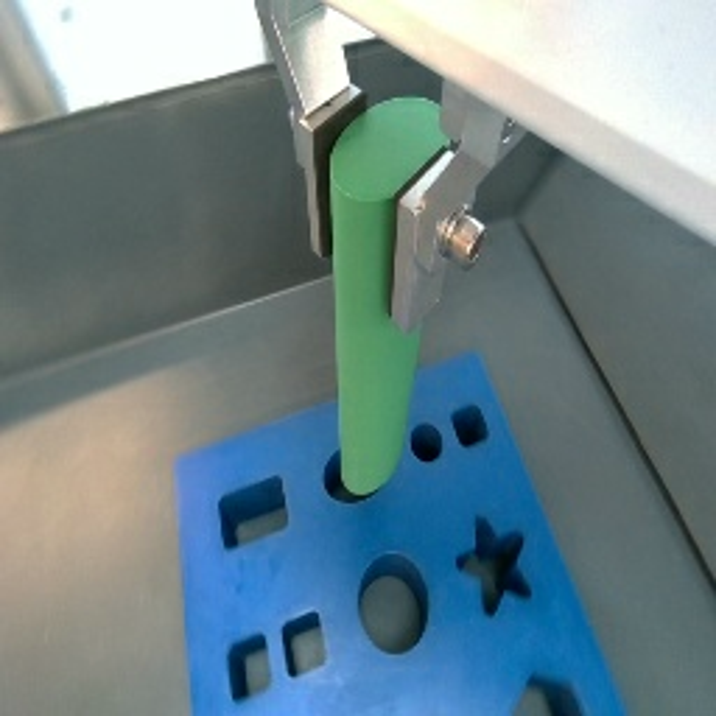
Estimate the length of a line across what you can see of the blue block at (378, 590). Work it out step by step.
True size: about 22.7 cm
Endpoints: (187, 658), (549, 531)
Size in pixels = sqrt((549 - 187)^2 + (658 - 531)^2) = 384 px
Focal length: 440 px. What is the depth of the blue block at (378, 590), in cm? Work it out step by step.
Distance from the camera = focal length * true size / size in pixels = 440 * 22.7 / 384 = 26.0 cm
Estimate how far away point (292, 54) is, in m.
0.116
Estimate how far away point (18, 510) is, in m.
0.336
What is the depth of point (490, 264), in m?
0.432
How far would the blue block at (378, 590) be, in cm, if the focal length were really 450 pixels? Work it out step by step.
Distance from the camera = focal length * true size / size in pixels = 450 * 22.7 / 384 = 26.6 cm
